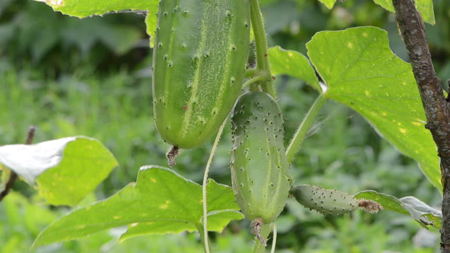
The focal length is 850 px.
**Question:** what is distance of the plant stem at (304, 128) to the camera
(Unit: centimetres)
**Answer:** 60.8 centimetres

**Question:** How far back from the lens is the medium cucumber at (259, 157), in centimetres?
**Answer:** 53.6 centimetres

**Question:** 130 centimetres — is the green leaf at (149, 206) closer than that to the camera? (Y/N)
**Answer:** Y

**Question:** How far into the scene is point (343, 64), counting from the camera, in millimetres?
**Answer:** 605 millimetres

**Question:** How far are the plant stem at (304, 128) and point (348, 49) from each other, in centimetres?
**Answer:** 6.4 centimetres

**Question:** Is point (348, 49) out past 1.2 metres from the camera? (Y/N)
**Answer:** N

